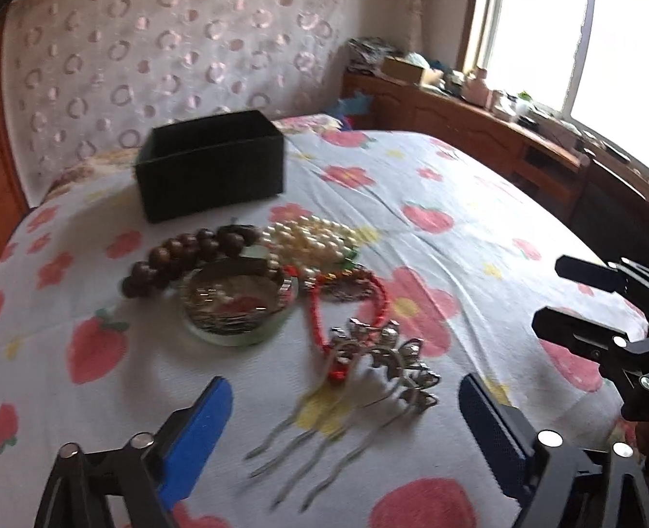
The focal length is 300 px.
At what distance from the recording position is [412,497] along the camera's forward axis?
9.3cm

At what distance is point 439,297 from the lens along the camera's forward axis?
0.602 ft

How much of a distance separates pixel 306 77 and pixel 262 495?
2.290m

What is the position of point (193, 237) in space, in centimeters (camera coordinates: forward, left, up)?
(18.1, 8.6, 1.9)

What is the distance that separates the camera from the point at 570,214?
0.594 metres

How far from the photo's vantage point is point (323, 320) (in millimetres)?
164

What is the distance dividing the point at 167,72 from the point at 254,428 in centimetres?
209.4

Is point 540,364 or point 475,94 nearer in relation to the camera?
point 540,364

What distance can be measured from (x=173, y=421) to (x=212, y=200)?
0.645 ft

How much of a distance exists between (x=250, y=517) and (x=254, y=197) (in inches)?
9.16

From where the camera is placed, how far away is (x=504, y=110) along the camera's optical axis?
3.786ft

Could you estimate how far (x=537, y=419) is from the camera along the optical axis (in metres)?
0.117

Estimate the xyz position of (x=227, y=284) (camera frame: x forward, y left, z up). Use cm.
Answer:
(17.5, 5.9, -1.2)

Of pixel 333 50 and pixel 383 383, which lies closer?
pixel 383 383

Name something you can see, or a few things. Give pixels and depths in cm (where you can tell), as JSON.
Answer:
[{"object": "open black box", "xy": [211, 164], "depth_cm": 21.6}, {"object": "brown wooden bead bracelet", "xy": [187, 256]}, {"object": "flowered bedsheet", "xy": [444, 237], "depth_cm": 23.7}, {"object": "silver bangle", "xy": [240, 295]}, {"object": "silver hair comb", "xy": [385, 359], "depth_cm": 13.7}, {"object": "red cord necklace", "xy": [347, 295]}]

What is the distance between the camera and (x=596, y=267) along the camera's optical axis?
0.146 meters

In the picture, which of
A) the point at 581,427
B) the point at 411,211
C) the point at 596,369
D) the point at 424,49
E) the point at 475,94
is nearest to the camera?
the point at 581,427

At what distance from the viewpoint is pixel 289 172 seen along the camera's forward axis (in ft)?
1.005
